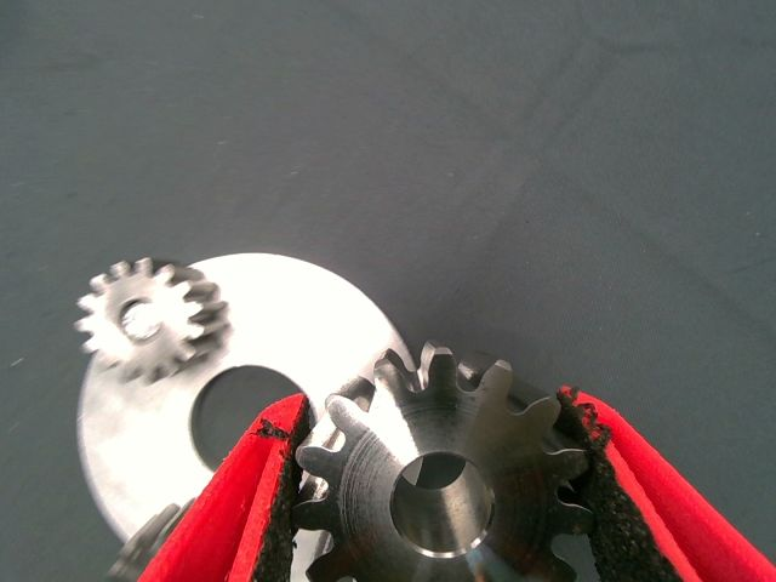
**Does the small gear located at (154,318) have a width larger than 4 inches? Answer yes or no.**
no

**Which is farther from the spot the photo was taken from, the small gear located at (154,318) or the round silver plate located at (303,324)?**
the round silver plate

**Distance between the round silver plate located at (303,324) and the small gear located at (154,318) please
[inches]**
approximately 2.1 inches

